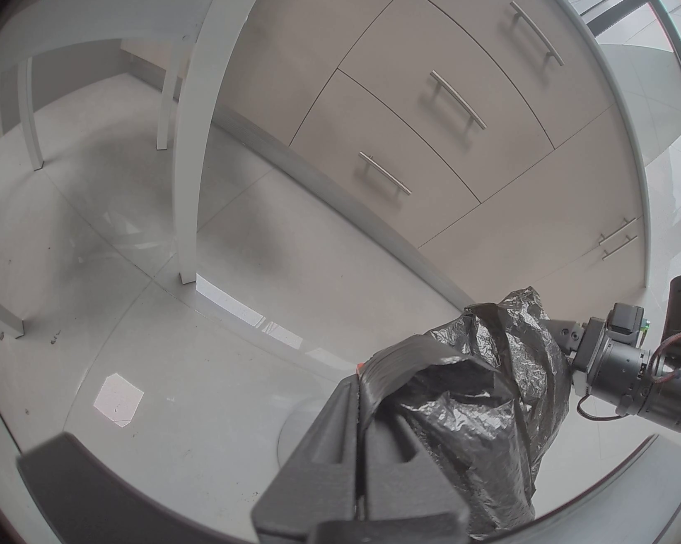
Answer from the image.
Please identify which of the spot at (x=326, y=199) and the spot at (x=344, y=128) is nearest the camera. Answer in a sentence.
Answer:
That would be the spot at (x=344, y=128).
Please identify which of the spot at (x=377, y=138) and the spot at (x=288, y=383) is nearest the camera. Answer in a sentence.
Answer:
That would be the spot at (x=288, y=383).
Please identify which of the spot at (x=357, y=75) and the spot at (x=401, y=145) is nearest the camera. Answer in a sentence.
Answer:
That would be the spot at (x=357, y=75).
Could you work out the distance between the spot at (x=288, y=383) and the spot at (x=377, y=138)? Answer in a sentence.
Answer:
It's about 20.8 inches.
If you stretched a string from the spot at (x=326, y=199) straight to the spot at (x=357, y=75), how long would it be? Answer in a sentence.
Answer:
The distance is about 14.2 inches.
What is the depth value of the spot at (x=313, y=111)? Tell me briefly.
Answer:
Close to 16.3 inches.
